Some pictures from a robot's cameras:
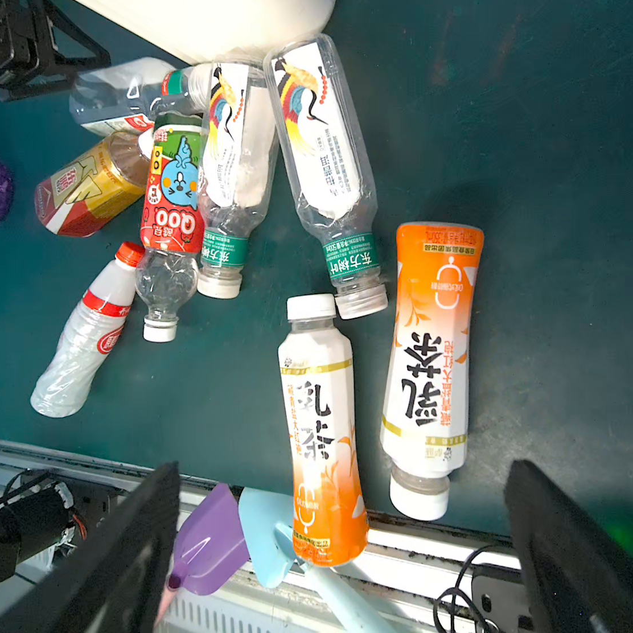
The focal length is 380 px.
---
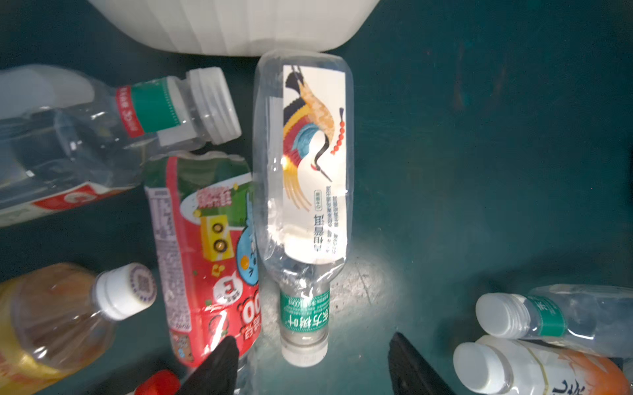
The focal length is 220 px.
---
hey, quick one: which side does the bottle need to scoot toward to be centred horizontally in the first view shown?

right

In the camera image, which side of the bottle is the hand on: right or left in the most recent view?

left

